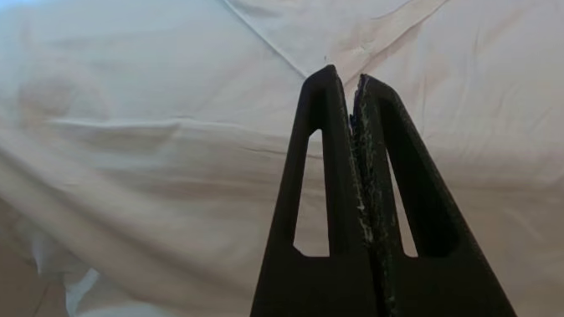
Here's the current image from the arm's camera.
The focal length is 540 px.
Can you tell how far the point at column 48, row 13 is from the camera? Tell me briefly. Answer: Depth: 45.6 cm.
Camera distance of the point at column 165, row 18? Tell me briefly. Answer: About 43.5 cm from the camera.
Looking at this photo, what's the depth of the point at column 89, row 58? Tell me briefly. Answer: Around 42.4 cm.
